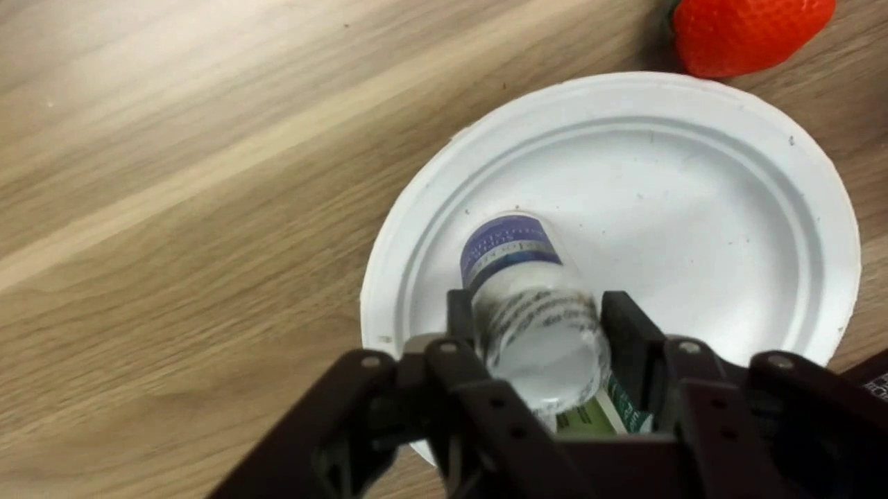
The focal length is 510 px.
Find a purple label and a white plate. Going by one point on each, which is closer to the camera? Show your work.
Purple label: pixel (510, 241), depth ~ 18.6 cm
White plate: pixel (682, 184), depth ~ 22.2 cm
Compare the depths: 18.6 < 22.2
Closer: purple label
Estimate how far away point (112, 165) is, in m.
0.212
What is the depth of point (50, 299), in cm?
23.2
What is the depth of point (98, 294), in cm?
23.3
